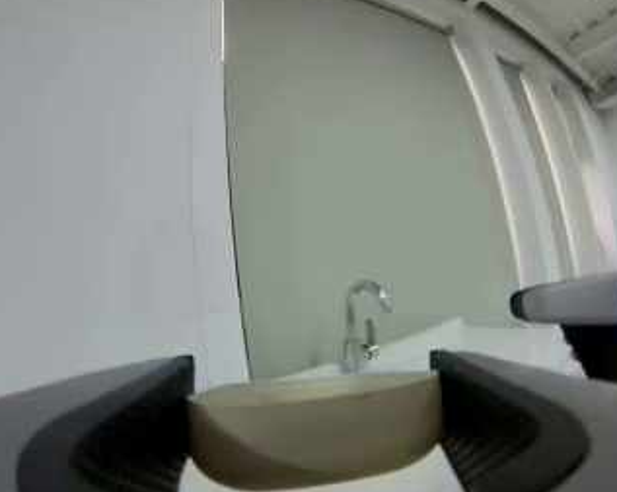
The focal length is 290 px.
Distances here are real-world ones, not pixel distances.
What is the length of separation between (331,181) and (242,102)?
0.417 m

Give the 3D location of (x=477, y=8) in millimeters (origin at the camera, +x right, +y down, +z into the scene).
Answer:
(1266, -1719, 1590)

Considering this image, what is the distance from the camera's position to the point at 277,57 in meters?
0.997

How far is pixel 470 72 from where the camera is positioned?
1.545 metres

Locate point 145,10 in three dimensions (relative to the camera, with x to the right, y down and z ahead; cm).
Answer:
(-50.3, -71.4, 66.4)

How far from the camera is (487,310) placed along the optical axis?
1295 mm

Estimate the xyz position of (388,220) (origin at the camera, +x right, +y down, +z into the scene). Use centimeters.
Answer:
(30.5, -9.5, 109.8)

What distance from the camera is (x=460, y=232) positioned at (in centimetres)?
128.0

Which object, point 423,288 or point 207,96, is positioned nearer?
point 207,96

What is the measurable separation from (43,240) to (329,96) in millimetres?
1053

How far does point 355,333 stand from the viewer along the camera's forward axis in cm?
73.6

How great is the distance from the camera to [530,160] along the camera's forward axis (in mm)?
1462

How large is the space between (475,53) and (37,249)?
228.4cm

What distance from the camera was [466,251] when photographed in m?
1.279

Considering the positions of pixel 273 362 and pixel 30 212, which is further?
pixel 273 362

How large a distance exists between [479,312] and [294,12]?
1.614m

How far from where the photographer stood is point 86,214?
1.861 ft

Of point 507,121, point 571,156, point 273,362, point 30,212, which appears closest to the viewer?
point 30,212

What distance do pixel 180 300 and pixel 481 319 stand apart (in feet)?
4.239

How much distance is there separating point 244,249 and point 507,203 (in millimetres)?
1500

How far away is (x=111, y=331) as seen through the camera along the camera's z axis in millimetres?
564

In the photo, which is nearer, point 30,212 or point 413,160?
point 30,212

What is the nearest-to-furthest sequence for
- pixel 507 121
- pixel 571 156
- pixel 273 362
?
1. pixel 273 362
2. pixel 507 121
3. pixel 571 156
